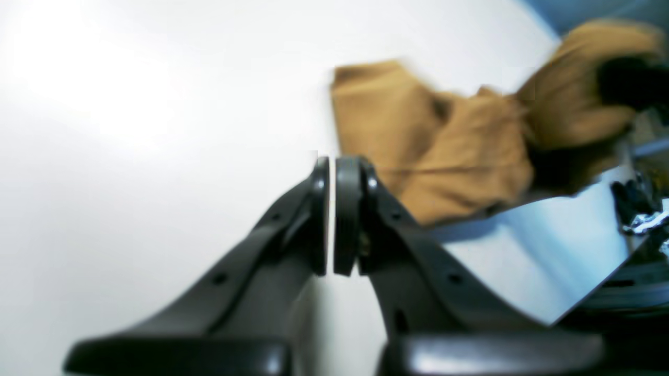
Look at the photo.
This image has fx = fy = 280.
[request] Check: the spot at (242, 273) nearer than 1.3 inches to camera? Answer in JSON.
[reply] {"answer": false}
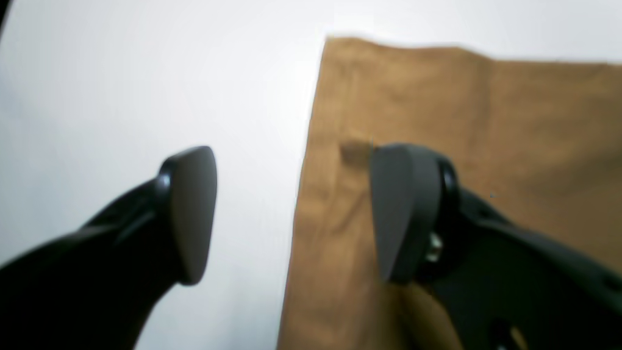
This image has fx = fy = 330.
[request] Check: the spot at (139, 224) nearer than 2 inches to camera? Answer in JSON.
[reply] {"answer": false}
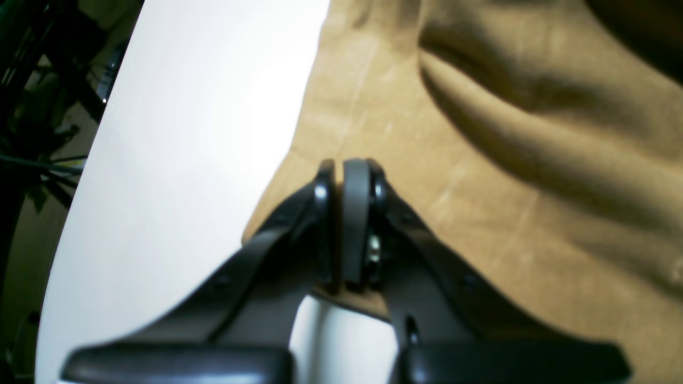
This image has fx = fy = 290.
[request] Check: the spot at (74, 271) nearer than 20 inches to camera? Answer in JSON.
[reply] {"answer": true}
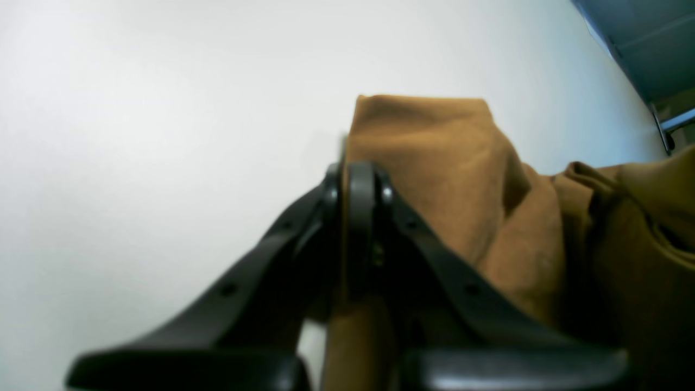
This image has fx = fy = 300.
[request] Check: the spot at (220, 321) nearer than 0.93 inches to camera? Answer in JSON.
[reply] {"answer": false}
